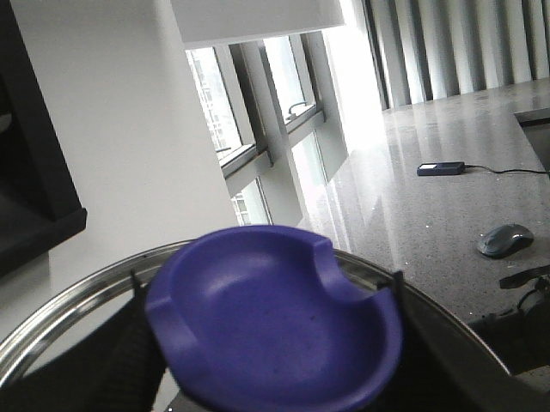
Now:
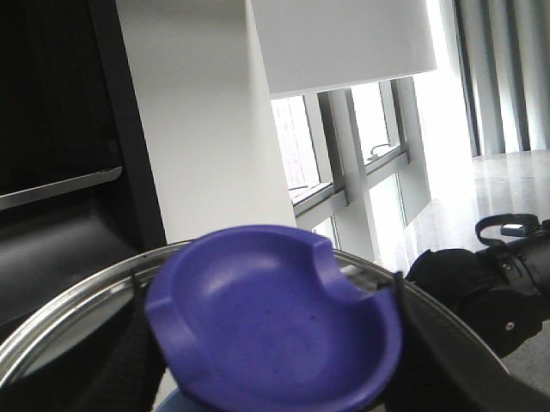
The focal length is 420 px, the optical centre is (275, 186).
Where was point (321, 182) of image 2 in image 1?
[244, 144]
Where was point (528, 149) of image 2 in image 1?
[431, 99]
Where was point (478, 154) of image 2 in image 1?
[387, 107]
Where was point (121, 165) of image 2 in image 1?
[10, 112]
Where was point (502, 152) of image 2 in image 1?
[408, 103]
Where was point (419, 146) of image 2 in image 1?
[334, 103]
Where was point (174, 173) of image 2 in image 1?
[81, 130]
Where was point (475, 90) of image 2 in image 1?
[381, 45]
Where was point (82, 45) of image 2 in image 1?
out of view
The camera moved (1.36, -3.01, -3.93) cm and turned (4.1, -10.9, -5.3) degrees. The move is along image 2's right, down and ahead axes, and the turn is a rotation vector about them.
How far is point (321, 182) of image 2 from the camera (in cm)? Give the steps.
Same point in image 1: (244, 144)
Lens distortion: small
Without the rotation = (244, 144) rotated by (-4.1, 10.9, 5.3) degrees = (327, 175)
Parallax in y = 175 - 182 = -7 px, too small to triangulate
Estimated depth ≈ 175.4 cm
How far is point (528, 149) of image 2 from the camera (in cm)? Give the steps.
Same point in image 1: (431, 99)
Lens distortion: small
Without the rotation = (431, 99) rotated by (-4.1, 10.9, 5.3) degrees = (534, 143)
Parallax in x = 534 - 528 = 6 px, too small to triangulate
Estimated depth ≈ 221.0 cm
